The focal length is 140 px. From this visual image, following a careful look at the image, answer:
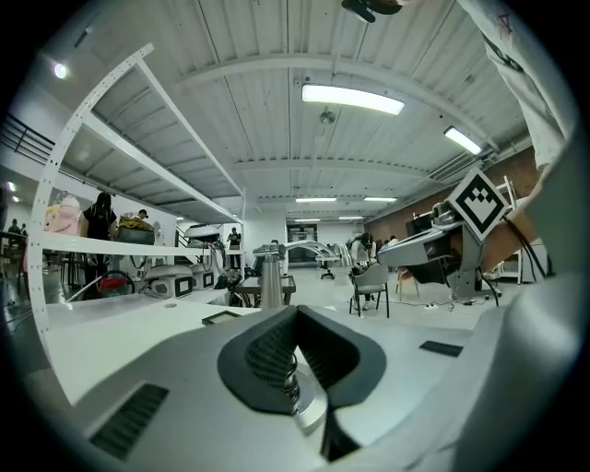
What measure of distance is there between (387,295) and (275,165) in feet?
9.488

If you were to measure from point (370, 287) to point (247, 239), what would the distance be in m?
4.176

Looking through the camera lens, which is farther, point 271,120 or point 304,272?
point 304,272

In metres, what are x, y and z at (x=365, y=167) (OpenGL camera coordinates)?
(1.519, 1.408, -2.568)

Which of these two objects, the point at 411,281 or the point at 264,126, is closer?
the point at 264,126

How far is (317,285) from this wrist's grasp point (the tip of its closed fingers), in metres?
3.667

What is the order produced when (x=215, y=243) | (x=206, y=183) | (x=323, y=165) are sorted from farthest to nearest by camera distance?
(x=323, y=165), (x=206, y=183), (x=215, y=243)

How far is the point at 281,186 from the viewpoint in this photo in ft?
12.363

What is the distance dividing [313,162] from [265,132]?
1.012m

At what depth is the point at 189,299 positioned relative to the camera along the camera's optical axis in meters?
0.871

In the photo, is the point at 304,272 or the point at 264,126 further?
the point at 304,272

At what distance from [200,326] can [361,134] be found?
9.409 feet

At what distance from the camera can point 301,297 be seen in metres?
2.685

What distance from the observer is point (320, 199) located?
388.3 cm

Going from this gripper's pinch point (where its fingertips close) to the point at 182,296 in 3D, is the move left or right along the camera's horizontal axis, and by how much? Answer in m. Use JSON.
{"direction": "left", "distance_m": 0.873}

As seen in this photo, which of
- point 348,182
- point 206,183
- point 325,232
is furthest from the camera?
point 325,232

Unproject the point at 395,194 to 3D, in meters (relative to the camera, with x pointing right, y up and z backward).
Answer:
(3.551, 1.371, -4.131)

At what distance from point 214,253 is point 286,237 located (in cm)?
376.8

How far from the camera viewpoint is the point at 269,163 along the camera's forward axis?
8.416 ft

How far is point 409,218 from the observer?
383.0 cm

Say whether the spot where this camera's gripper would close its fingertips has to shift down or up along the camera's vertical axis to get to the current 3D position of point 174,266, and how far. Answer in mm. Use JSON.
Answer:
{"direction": "down", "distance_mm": 201}

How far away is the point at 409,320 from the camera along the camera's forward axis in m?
1.273

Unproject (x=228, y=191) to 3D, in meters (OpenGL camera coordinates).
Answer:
(-0.878, 0.581, -1.738)

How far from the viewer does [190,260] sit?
151.28 inches

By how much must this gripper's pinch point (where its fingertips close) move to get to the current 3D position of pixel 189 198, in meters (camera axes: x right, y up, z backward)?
(-0.830, 0.336, -0.828)

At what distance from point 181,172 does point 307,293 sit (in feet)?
9.861

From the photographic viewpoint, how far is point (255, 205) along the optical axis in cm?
441.5
